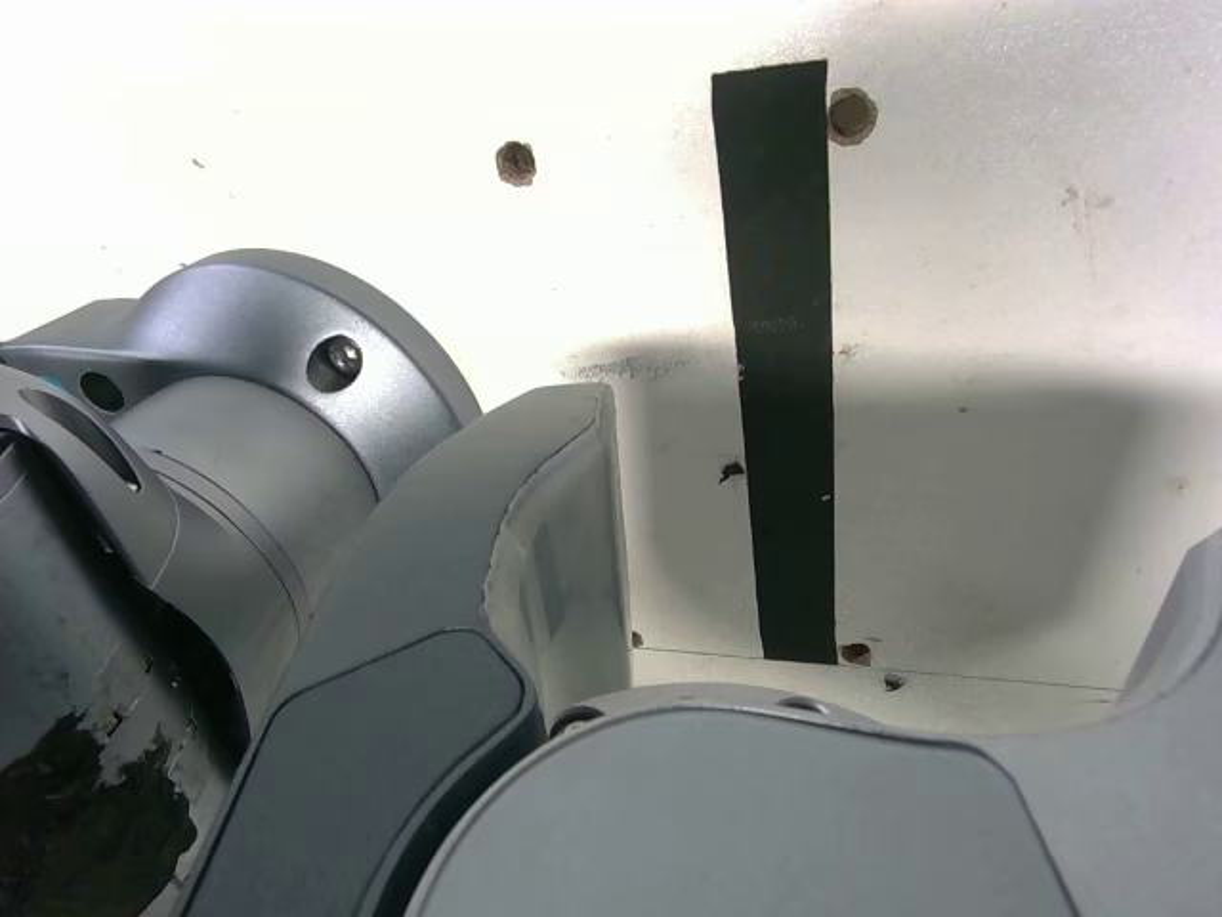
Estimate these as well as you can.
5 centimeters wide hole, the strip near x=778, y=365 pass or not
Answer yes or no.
Yes
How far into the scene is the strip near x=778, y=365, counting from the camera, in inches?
About 6.3 inches
